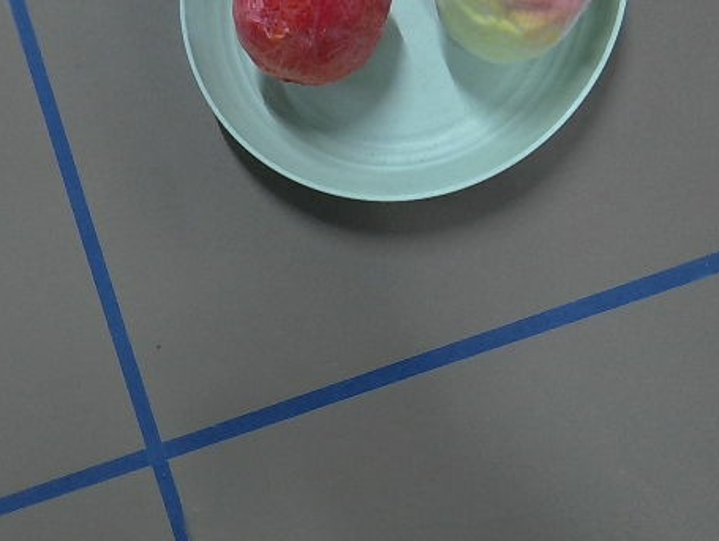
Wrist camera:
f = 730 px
What is the depth value of point x=206, y=196, in centimetres?
41.3
Quick one: depth of point x=62, y=271, in centimetres?
42.2
depth from camera for point x=606, y=283
Give it in centimetres.
38.5
What's the straight distance from point x=103, y=503 over to point x=392, y=516, in centimetres?
16.8
